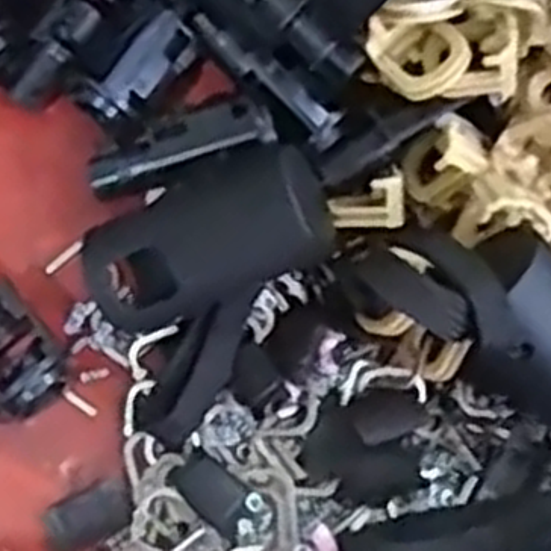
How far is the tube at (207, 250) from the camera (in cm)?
29.7
